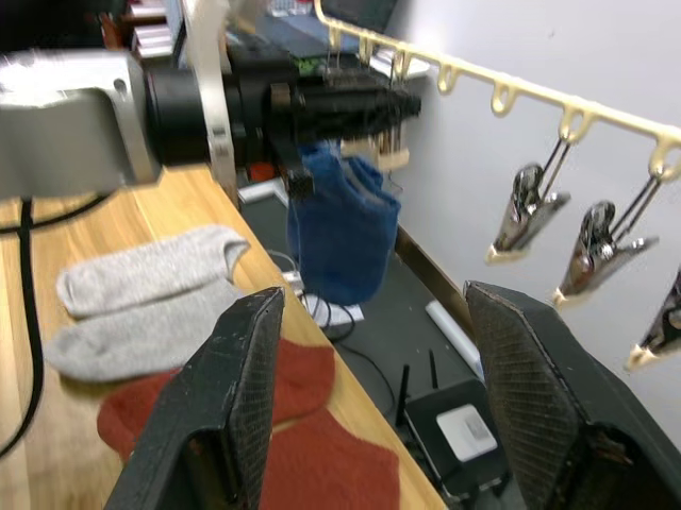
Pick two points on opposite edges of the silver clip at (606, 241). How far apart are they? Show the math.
Real size ≈ 2.2 cm
Edges: (586, 214), (624, 264)
Apparent size = √((624 - 586)² + (264 - 214)²) = 63 px
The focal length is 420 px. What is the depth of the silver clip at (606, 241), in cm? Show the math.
Distance from the camera = focal length × real size / apparent size = 420 × 2.2 / 63 = 14.7 cm
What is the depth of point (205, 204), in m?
0.50
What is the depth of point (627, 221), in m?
0.14
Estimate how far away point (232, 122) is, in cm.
19.1
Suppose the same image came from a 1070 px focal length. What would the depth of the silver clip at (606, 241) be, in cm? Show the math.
Distance from the camera = focal length × real size / apparent size = 1070 × 2.2 / 63 = 37.4 cm
